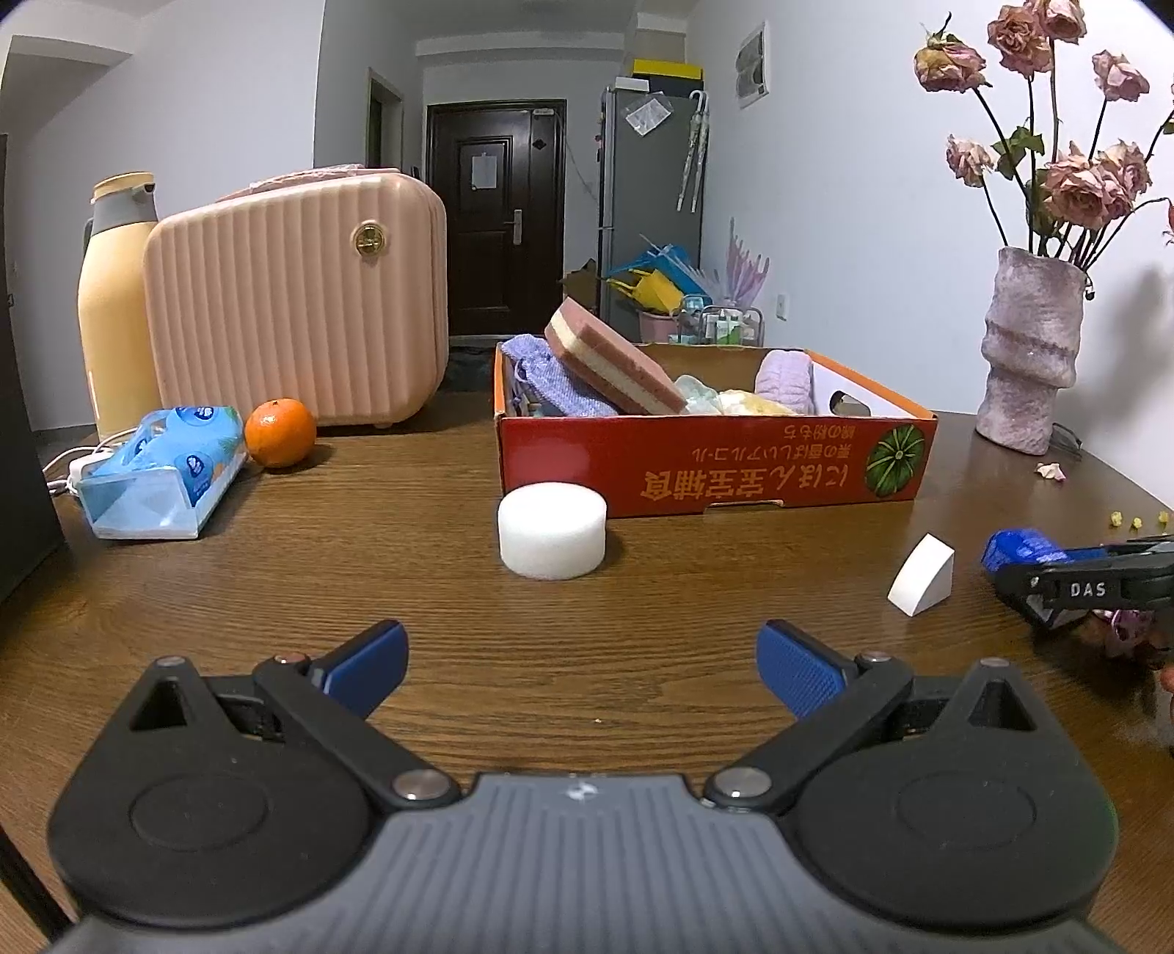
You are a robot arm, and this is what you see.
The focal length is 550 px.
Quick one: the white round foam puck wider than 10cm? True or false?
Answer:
false
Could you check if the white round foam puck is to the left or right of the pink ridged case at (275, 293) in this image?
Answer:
right
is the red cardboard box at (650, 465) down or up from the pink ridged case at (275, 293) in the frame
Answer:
down
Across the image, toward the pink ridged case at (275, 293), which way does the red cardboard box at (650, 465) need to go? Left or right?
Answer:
left
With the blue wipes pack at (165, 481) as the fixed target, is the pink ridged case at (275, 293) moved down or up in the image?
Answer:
down
